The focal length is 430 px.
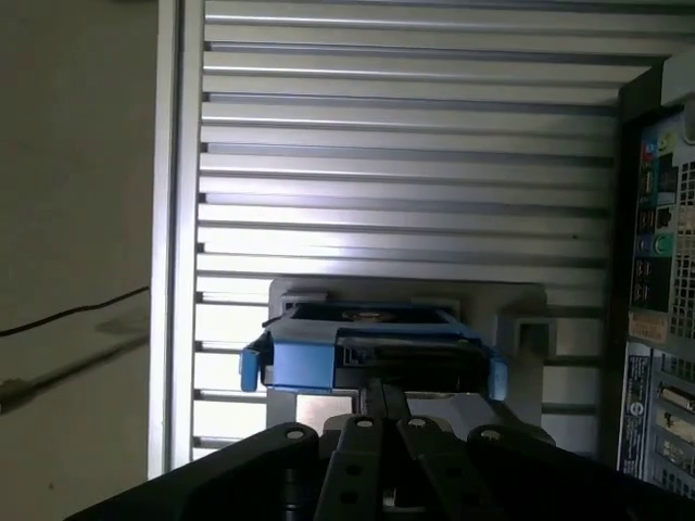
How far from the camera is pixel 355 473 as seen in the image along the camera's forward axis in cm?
9.5

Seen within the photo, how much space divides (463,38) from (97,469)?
1.357 meters

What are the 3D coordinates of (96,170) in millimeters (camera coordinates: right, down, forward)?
(-657, -251, 1116)

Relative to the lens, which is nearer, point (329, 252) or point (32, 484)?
point (329, 252)

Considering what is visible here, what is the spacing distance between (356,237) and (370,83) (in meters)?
0.122

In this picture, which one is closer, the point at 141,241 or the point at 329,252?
the point at 329,252

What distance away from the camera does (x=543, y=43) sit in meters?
0.332

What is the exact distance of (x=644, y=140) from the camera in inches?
11.94

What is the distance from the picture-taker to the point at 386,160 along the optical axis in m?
0.337

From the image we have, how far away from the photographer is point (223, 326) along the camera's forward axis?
34.4 cm

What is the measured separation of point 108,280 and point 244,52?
98.2cm

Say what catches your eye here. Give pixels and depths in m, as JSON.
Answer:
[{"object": "grey metal computer case", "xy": [657, 305], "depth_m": 0.284}]

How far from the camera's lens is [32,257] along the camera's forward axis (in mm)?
1132

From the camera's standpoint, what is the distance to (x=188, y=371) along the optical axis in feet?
1.134

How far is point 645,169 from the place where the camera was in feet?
0.984

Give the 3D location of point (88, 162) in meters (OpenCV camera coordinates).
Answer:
(-0.677, -0.273, 1.115)

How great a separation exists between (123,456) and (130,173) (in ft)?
2.511

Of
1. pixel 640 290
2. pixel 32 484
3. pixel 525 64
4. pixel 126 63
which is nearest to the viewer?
pixel 640 290
